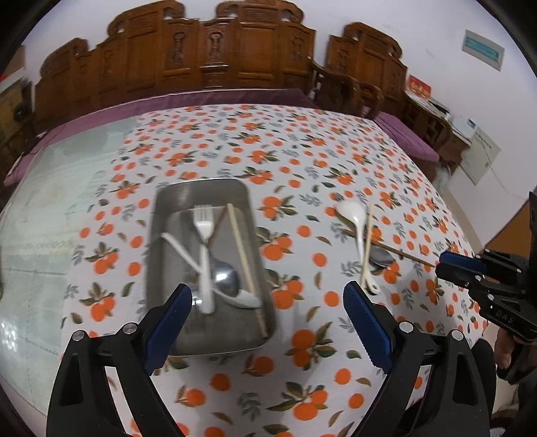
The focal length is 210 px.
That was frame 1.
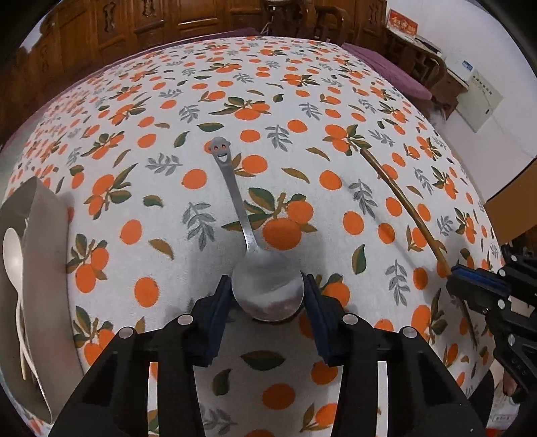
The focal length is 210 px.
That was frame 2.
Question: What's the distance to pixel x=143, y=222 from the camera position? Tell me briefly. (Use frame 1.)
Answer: Maybe 27.1 centimetres.

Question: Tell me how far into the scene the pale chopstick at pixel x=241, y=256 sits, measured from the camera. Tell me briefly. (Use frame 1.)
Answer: Around 25.8 centimetres.

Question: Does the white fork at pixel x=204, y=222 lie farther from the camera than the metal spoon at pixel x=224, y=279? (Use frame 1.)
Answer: Yes.

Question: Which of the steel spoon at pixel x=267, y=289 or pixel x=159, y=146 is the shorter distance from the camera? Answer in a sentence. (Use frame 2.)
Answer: The steel spoon at pixel x=267, y=289 sits closer.

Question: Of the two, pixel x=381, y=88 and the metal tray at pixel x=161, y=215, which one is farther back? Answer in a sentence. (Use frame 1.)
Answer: I'd go with pixel x=381, y=88.

